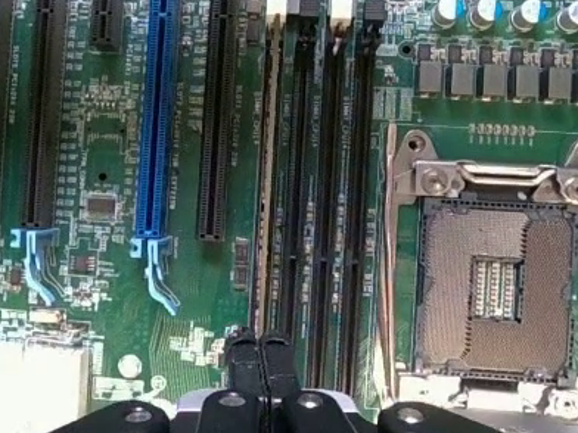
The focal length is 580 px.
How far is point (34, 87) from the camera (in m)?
0.202
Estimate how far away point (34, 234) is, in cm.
19.1
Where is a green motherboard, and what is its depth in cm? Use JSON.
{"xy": [93, 202], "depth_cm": 20.6}
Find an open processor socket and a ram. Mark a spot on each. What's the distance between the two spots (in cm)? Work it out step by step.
Open processor socket: pixel (494, 276), depth: about 19.2 cm
Ram: pixel (267, 171), depth: about 19.8 cm
Difference across the image: about 8.3 cm
Depth difference = 19.8 - 19.2 = 0.6 cm
Distance = sqrt(difference across the image^2 + depth difference^2) = sqrt(8.3^2 + 0.6^2) = 8.3 cm
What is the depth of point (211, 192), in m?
0.198
